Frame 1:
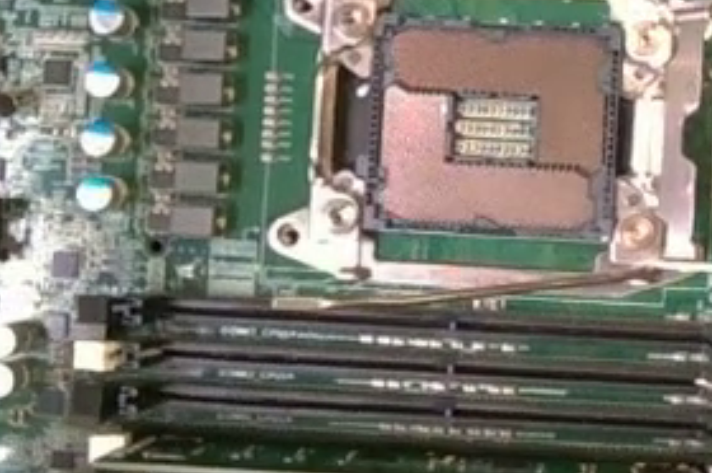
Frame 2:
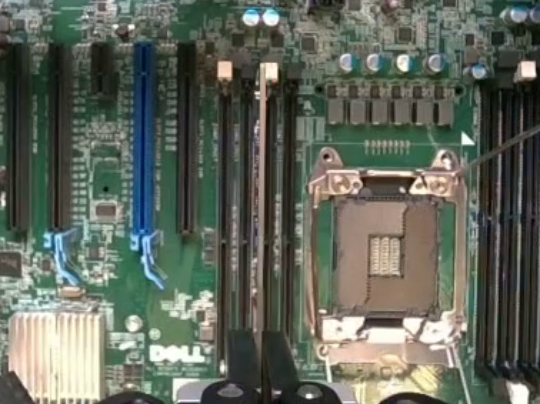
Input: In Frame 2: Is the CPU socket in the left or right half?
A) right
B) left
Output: A
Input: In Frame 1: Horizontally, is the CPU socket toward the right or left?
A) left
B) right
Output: B
